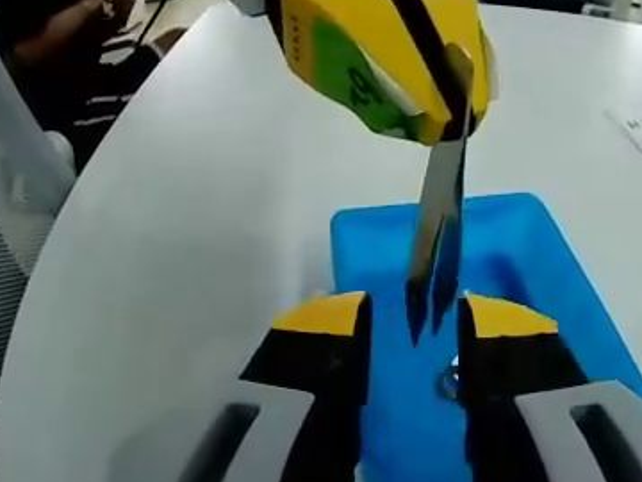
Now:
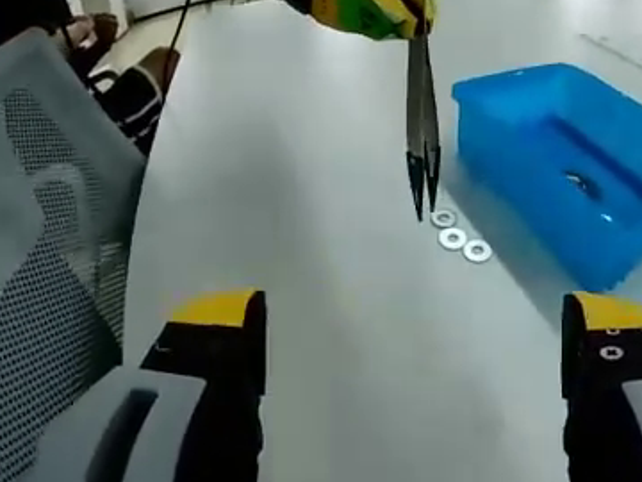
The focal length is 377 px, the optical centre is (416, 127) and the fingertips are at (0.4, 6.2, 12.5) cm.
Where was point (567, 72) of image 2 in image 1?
[533, 209]
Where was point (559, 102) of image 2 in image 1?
[516, 246]
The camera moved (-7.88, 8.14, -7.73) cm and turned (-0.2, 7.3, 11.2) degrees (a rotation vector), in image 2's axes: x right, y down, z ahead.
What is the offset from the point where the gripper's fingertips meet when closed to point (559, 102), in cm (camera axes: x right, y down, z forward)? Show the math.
In image 1: (516, 246)
Lens distortion: small
With the camera's turn undone = (516, 246) rotated by (0.2, -7.3, -11.2) degrees = (486, 225)
Disparity in y = 225 - 102 = 123 px
Pixels from centre = 225 - 127 = 98 px
Depth = (focal length * move down - pixels from centre * move ahead) / disparity = (377 * 8.14 - 98 * (-7.73)) / 123 = (3068.78 - (-757.54)) / 123 = 3826.32 / 123 = 31.1 cm
Right of the camera ~ 12.3 cm
Down from the camera ~ -2.1 cm
From the fingertips = (right, down, depth) - fingertips = (12.3, -2.1, 31.1) - (0.4, 6.2, 12.5) = (11.9, -8.3, 18.6) cm
If I closed now, would that point be between the fingertips? no
